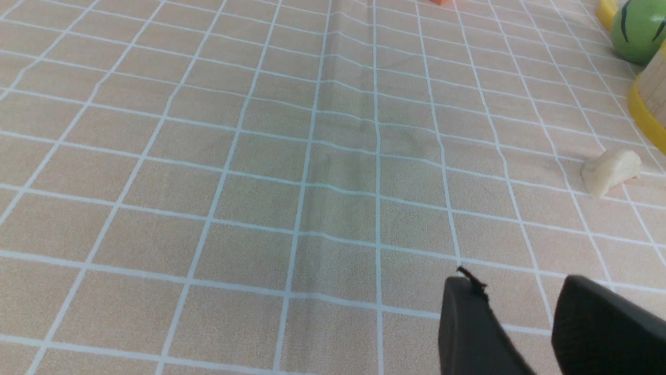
Estimate the camera's range to the spot at pixel (x=316, y=202). Report lengths in inches.
11.3
Estimate how far from the lens the spot at pixel (x=277, y=284) is. Report lengths in inches.
9.6
Is the distance from the camera to the spot at pixel (x=445, y=83) smaller than the distance from the camera to the spot at pixel (x=245, y=187)?
No.
For the spot at pixel (x=41, y=169) and the spot at pixel (x=443, y=117), whose distance to the camera is larger?
spot at pixel (x=443, y=117)
From this vantage point, how far off is the spot at pixel (x=113, y=94) in inches?
12.6
